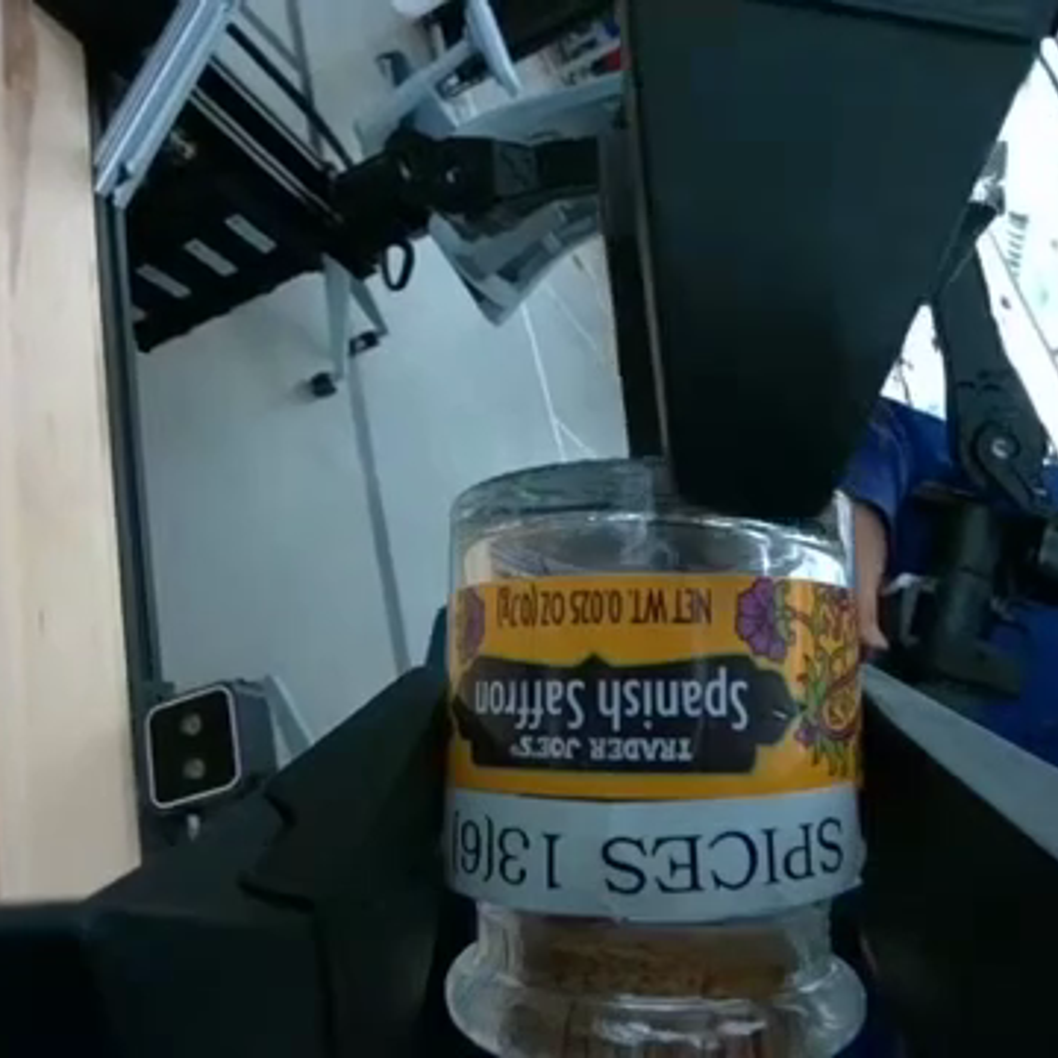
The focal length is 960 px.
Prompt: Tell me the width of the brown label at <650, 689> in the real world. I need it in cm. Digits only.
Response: 1.7

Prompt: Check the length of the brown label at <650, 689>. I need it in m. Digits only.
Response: 0.036

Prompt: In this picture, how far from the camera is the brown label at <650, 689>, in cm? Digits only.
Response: 7.6

